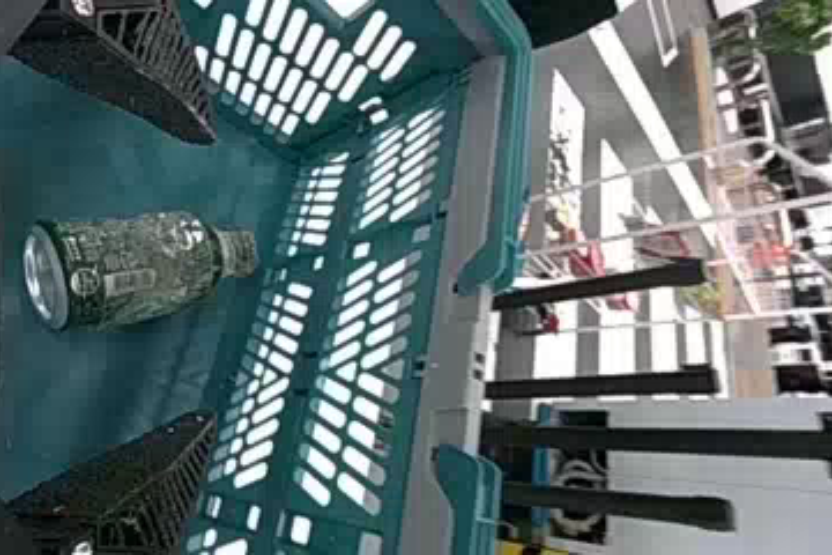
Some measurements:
- Confirm or deny: the bottle is wider than 4 inches.
- No
